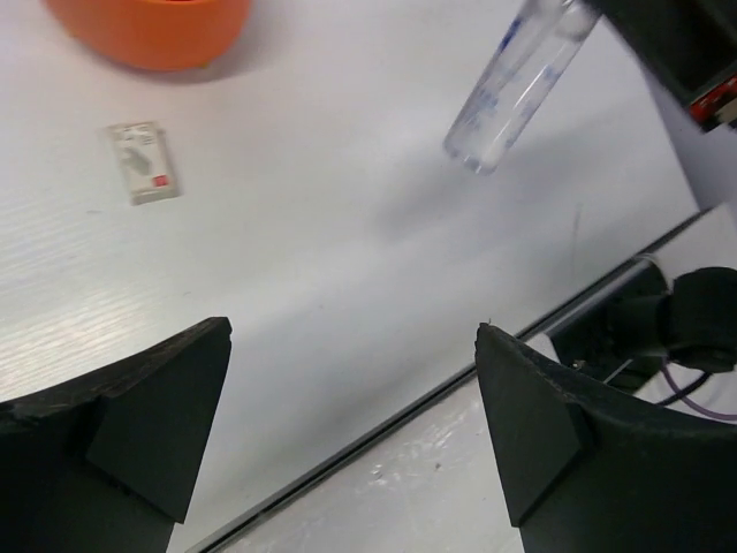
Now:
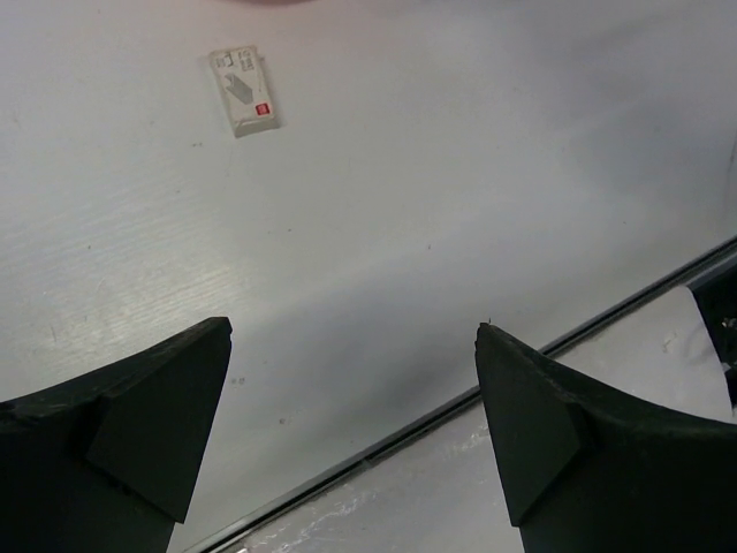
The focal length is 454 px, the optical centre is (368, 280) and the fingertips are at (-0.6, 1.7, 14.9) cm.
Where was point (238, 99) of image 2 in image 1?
[136, 171]
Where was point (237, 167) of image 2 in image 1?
[135, 234]
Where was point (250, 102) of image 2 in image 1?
[147, 174]
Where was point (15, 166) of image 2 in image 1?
out of view
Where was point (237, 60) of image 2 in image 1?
[136, 135]
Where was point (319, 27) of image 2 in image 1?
[216, 106]
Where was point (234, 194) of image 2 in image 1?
[131, 259]
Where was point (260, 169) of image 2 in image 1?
[158, 236]
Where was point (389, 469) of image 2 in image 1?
[284, 520]
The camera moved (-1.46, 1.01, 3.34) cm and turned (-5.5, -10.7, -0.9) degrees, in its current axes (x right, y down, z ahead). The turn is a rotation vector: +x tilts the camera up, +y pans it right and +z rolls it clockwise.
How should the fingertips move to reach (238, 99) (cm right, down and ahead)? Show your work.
In image 1: (136, 171)
Lens distortion: small
Corrected for the turn = (136, 171) rotated by (5.5, 10.7, 0.9) degrees = (232, 131)
Shift in y = 131 - 99 = 32 px
Pixels from centre = 131 - 280 = -149 px
Depth = (focal length × move down - pixels from centre × move ahead) / shift = (454 × 1.01 - (-149) × 3.34) / 32 = (458.54 - (-497.66)) / 32 = 956.2 / 32 = 29.9 cm
Right of the camera = (x - centre x) × depth / focal length = (238 - 368) × 29.9 / 454 = -8.6 cm
Down from the camera = (y - centre y) × depth / focal length = (99 - 280) × 29.9 / 454 = -11.9 cm
From the fingertips = (right, down, depth) - fingertips = (-8.6, -11.9, 29.9) - (-0.6, 1.7, 14.9) = (-8.0, -13.6, 15.0) cm
Between the fingers? no
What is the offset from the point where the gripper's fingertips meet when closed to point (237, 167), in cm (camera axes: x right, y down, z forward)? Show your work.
In image 1: (135, 234)
Lens distortion: small
Corrected for the turn = (135, 234) rotated by (5.5, 10.7, 0.9) degrees = (232, 191)
Shift in y = 191 - 167 = 24 px
Pixels from centre = 191 - 280 = -89 px
Depth = (focal length × move down - pixels from centre × move ahead) / shift = (454 × 1.01 - (-89) × 3.34) / 24 = (458.54 - (-297.26)) / 24 = 755.8 / 24 = 31.5 cm
Right of the camera = (x - centre x) × depth / focal length = (237 - 368) × 31.5 / 454 = -9.1 cm
Down from the camera = (y - centre y) × depth / focal length = (167 - 280) × 31.5 / 454 = -7.8 cm
From the fingertips = (right, down, depth) - fingertips = (-9.1, -7.8, 31.5) - (-0.6, 1.7, 14.9) = (-8.5, -9.5, 16.6) cm
Between the fingers? no
